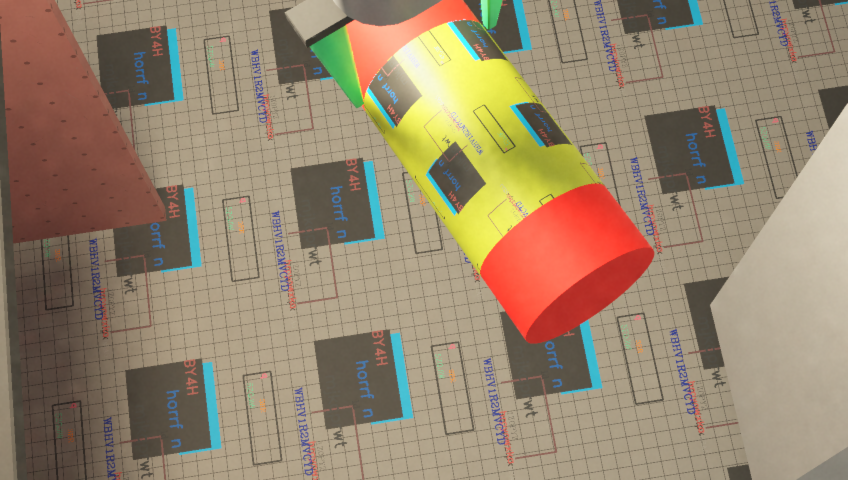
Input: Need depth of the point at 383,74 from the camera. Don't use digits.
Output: Sixty-seven centimetres.
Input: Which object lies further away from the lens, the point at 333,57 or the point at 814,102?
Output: The point at 814,102.
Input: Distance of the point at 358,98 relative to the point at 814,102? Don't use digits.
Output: One hundred thirty-three centimetres.
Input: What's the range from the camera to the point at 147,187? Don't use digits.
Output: One hundred seventy centimetres.
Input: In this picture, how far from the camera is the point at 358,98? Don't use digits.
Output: Sixty-eight centimetres.
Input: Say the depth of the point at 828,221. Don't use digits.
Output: One hundred twenty-seven centimetres.
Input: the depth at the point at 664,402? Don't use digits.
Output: One hundred seventy-three centimetres.
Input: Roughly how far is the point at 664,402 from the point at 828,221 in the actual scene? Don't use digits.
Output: Fifty-one centimetres.
